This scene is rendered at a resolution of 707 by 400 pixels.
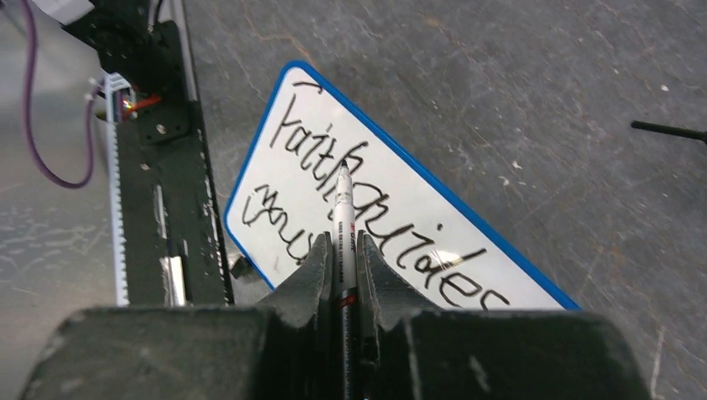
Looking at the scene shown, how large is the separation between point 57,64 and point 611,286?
2.564 ft

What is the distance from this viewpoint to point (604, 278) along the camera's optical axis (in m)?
0.365

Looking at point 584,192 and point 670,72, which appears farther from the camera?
point 670,72

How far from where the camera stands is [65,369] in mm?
31

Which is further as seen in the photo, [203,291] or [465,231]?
[203,291]

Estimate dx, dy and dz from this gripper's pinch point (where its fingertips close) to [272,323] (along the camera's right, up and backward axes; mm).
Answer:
(-6, 5, 116)

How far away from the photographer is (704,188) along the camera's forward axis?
382 mm

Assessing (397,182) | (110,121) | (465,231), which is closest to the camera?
(465,231)

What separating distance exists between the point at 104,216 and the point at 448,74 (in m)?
0.470

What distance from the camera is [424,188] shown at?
252 millimetres

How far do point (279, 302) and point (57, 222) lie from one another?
0.519m

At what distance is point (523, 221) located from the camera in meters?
0.392

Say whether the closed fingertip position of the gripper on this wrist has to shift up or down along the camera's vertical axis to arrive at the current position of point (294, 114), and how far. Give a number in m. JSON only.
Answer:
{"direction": "up", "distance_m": 0.090}

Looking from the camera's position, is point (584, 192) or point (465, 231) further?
point (584, 192)

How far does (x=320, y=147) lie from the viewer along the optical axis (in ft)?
0.979

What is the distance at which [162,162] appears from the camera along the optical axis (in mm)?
461

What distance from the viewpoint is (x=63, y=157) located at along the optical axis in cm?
48.2

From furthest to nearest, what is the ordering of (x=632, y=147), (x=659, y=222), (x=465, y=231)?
(x=632, y=147) > (x=659, y=222) > (x=465, y=231)

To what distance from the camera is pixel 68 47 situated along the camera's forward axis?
544mm

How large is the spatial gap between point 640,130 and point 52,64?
80.1 centimetres

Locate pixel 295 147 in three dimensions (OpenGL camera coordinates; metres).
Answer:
(-0.049, 0.047, -0.314)

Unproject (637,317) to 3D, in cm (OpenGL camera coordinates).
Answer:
(28.1, -11.5, -35.1)

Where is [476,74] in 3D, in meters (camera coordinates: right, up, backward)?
(0.158, 0.161, -0.455)

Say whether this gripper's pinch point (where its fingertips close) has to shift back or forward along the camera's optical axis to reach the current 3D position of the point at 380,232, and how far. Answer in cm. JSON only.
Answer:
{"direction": "forward", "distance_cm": 13.2}

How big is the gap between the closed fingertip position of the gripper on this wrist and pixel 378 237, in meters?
0.136

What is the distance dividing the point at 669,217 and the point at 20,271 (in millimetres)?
746

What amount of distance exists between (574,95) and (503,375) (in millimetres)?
497
